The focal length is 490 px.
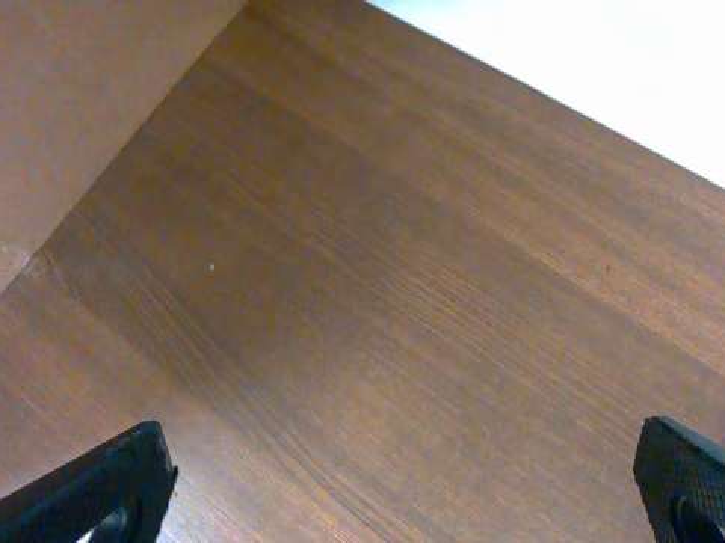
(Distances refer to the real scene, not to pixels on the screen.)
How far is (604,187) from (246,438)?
394 mm

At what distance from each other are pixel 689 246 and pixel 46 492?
474 mm

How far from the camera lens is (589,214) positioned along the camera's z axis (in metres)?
0.43

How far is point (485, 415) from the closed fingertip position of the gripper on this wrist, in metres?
0.34

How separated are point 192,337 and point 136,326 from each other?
59 mm

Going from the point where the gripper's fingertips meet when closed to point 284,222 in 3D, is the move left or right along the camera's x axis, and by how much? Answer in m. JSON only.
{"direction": "left", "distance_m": 0.082}

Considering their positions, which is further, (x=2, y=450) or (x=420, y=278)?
(x=2, y=450)

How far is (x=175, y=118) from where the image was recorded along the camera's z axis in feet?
1.77

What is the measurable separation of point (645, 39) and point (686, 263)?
0.664 feet

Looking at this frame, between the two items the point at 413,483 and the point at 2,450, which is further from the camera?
the point at 2,450

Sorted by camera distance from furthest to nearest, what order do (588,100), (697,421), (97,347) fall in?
(97,347)
(588,100)
(697,421)

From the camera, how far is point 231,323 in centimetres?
46.9

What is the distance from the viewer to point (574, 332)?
16.01 inches

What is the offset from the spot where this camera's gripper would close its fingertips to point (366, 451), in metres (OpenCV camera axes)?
(-0.005, 0.119, 0.322)

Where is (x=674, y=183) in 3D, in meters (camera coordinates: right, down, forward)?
(0.285, -0.081, 0.421)

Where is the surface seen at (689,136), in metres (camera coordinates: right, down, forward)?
(0.301, -0.125, 0.422)

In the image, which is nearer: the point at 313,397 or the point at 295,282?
the point at 313,397

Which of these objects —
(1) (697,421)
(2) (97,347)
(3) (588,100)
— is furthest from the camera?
(2) (97,347)

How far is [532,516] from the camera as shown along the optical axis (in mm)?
378

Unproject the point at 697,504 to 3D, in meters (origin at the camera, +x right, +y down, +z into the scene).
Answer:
(0.053, 0.037, 0.073)

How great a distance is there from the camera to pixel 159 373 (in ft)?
1.55

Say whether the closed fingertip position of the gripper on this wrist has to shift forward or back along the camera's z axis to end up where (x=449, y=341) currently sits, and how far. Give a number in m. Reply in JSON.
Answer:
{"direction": "forward", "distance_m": 0.331}

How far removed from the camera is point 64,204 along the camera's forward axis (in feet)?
1.72

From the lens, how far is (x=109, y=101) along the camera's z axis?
502mm

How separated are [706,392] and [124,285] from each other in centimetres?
53.5

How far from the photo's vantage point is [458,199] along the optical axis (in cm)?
45.7

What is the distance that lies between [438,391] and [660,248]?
234 mm
